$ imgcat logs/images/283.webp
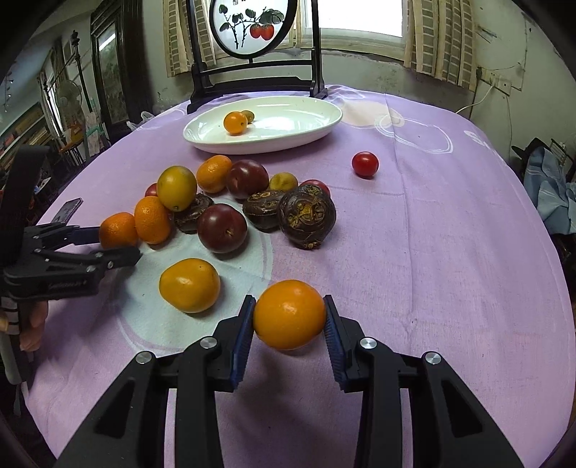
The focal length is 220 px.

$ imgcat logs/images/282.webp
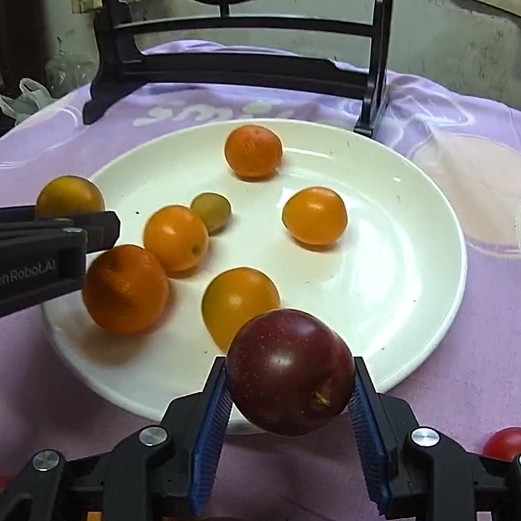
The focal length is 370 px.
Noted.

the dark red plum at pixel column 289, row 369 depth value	9.6 cm.
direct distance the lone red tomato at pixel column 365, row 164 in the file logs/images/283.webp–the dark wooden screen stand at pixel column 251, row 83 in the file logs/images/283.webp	44.8 cm.
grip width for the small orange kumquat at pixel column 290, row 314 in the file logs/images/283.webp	3.6 cm.
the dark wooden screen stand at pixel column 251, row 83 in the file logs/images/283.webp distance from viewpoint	45.9 cm.
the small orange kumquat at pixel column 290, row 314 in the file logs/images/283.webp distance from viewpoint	9.5 cm.
